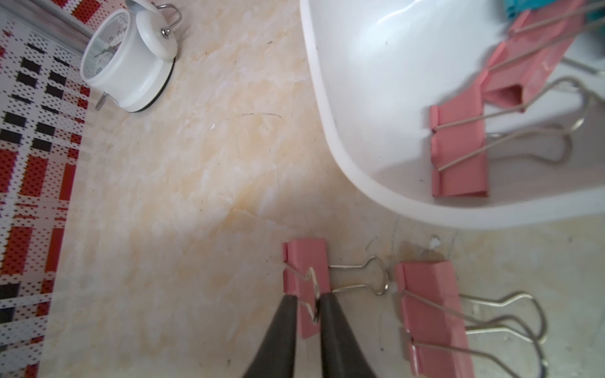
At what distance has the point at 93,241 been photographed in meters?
0.286

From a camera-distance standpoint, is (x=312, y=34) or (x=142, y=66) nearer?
(x=312, y=34)

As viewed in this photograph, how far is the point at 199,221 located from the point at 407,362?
0.627ft

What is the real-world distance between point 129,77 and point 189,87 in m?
0.073

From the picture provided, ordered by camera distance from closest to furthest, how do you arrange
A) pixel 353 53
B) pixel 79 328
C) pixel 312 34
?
pixel 312 34
pixel 353 53
pixel 79 328

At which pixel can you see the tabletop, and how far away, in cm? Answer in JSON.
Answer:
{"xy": [197, 163], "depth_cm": 22.5}

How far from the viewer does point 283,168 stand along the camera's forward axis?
17.5 centimetres

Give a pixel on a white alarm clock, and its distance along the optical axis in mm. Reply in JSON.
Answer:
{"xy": [127, 61], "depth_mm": 249}

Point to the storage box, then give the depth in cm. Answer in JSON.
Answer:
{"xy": [327, 98], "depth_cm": 9.4}

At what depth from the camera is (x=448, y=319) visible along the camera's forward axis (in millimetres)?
97

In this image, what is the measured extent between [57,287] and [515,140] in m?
0.529

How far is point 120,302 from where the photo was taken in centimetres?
23.3

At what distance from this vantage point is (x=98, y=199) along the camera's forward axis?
304mm

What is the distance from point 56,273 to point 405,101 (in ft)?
1.639

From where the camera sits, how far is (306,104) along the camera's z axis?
7.02 inches

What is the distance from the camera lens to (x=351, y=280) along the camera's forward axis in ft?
0.444

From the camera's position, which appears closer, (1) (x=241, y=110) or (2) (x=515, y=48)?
(2) (x=515, y=48)

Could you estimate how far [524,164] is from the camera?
10.8 cm

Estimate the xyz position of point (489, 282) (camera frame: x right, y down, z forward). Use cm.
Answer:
(9.3, 4.5, 10.7)

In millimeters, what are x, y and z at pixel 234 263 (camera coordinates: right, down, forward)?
(-60, 60, 177)
